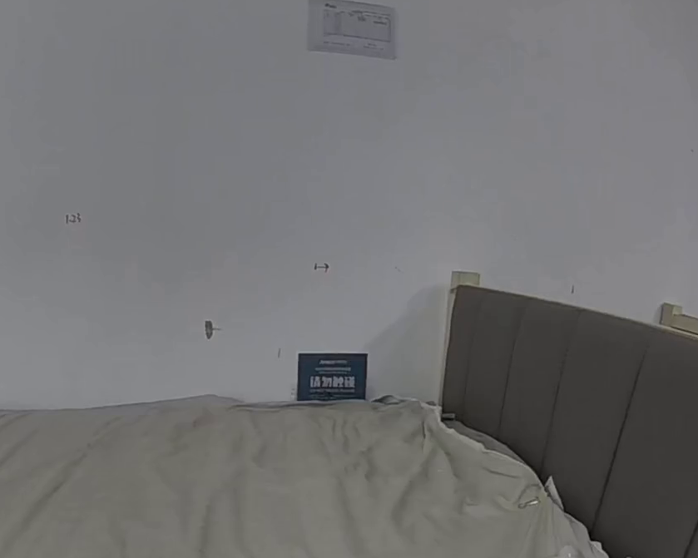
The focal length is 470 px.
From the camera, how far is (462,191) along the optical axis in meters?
1.220

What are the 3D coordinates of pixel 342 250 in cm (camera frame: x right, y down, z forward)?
(-1.5, -7.0, 116.5)

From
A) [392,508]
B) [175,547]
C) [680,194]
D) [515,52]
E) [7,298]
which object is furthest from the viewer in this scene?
[680,194]

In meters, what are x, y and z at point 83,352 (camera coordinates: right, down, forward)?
(-0.651, 0.151, 1.036)

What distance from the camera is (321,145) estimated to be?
1144mm

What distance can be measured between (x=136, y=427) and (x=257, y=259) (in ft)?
1.574

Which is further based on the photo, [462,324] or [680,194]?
[680,194]

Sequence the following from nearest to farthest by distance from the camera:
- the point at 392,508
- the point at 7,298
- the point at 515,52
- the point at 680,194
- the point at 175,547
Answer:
1. the point at 175,547
2. the point at 392,508
3. the point at 7,298
4. the point at 515,52
5. the point at 680,194

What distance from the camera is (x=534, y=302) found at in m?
0.785

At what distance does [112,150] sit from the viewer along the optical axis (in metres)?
1.039

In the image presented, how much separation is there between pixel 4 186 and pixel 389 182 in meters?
0.957

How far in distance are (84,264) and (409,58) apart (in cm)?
95.7

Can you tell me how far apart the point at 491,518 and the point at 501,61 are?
3.832 feet

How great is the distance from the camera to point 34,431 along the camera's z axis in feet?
2.589

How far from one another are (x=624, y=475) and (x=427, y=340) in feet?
2.467

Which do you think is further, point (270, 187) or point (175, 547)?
point (270, 187)

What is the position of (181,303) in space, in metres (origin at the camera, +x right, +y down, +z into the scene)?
(-0.397, 0.046, 1.088)

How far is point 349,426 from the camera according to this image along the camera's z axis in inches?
36.54

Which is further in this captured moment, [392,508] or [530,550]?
[392,508]

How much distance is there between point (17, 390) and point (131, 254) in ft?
1.539

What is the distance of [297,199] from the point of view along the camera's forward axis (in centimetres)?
113.8

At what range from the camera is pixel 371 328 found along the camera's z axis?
1.187 meters

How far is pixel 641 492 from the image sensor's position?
1.467 ft
